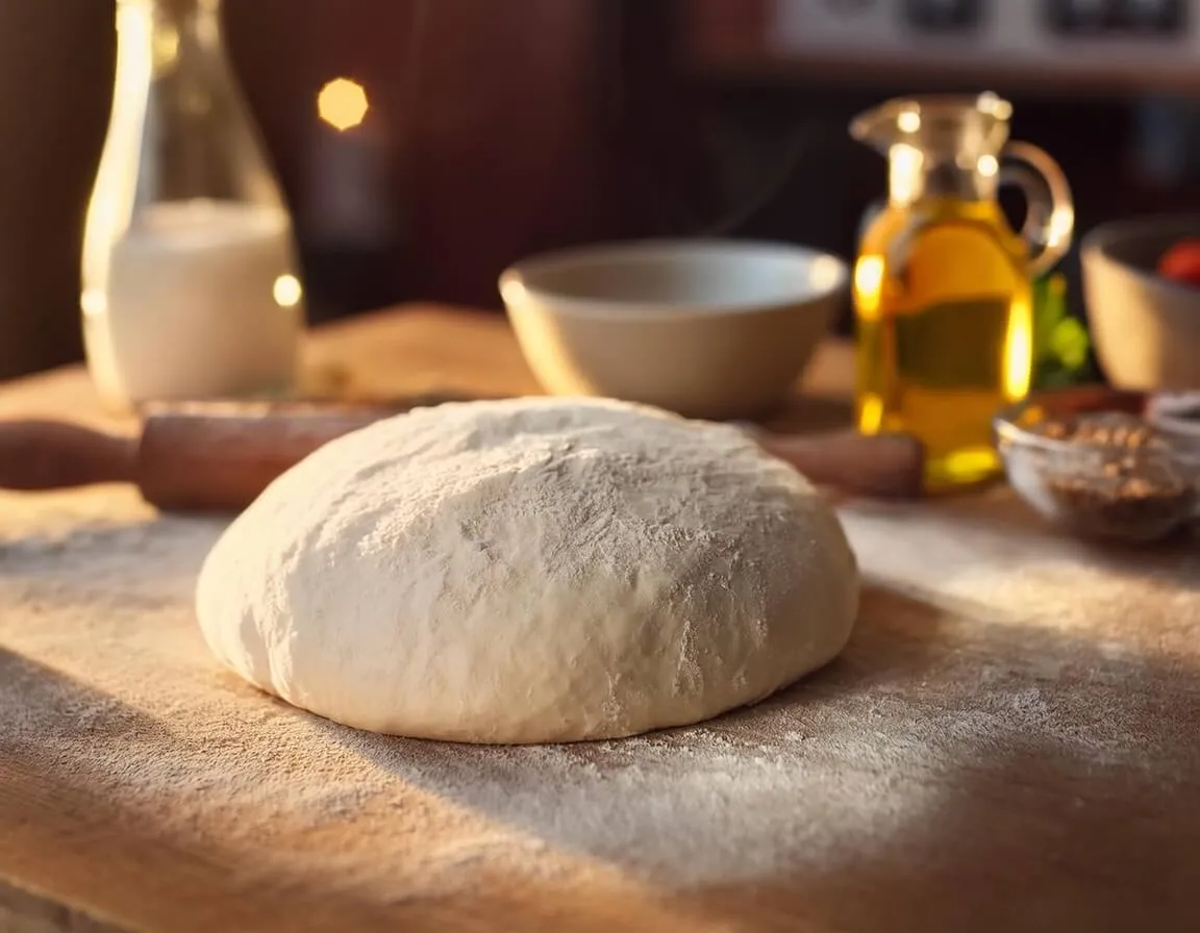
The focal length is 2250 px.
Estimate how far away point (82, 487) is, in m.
1.04
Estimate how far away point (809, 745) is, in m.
0.80
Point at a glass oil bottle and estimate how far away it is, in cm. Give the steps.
Pixel: (952, 277)
Edges: (938, 489), (963, 97)
Apparent span = sqrt((963 - 938)^2 + (489 - 97)^2) = 393 px
Real span: about 17.9 cm
Depth = focal length * real span / apparent span = 2250 * 17.9 / 393 = 102.5 cm
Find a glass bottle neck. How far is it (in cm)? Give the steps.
Pixel: (939, 176)
Edges: (889, 174), (997, 179)
Apparent span = sqrt((997 - 889)^2 + (179 - 174)^2) = 108 px
Real span: about 4.9 cm
Depth = focal length * real span / apparent span = 2250 * 4.9 / 108 = 102.1 cm
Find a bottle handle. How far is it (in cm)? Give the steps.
Pixel: (1041, 203)
Edges: (1025, 143), (1054, 263)
Apparent span = sqrt((1054 - 1025)^2 + (263 - 143)^2) = 123 px
Real span: about 5.9 cm
Depth = focal length * real span / apparent span = 2250 * 5.9 / 123 = 107.9 cm
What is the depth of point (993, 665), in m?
0.86
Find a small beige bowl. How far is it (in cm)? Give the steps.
Pixel: (676, 322)
Edges: (513, 322), (831, 319)
Apparent span = sqrt((831 - 513)^2 + (322 - 319)^2) = 318 px
Real span: about 15.8 cm
Depth = focal length * real span / apparent span = 2250 * 15.8 / 318 = 111.8 cm
